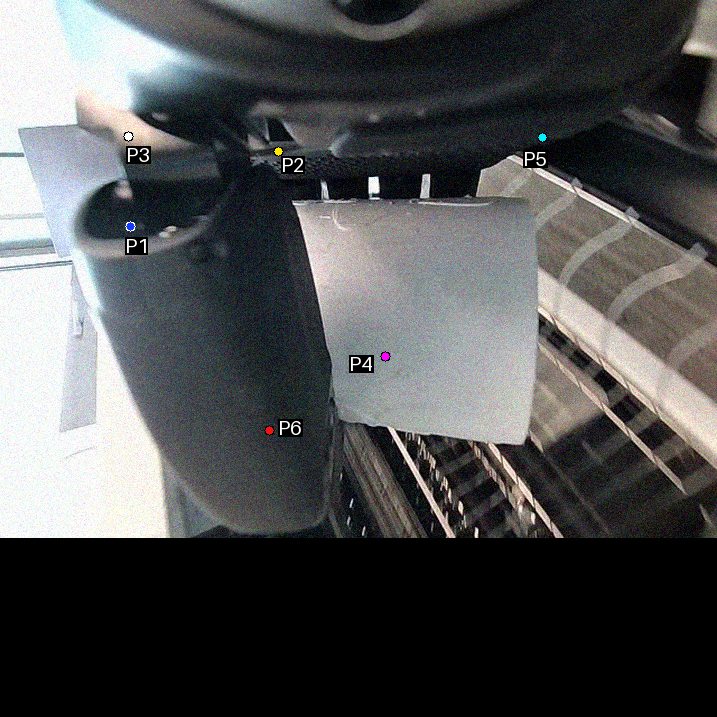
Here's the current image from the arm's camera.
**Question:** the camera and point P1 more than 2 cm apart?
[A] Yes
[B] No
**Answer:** A

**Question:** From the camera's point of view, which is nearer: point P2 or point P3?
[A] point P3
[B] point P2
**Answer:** A

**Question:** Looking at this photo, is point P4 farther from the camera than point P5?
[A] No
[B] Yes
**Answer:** B

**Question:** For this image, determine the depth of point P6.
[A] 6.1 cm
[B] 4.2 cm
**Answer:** A

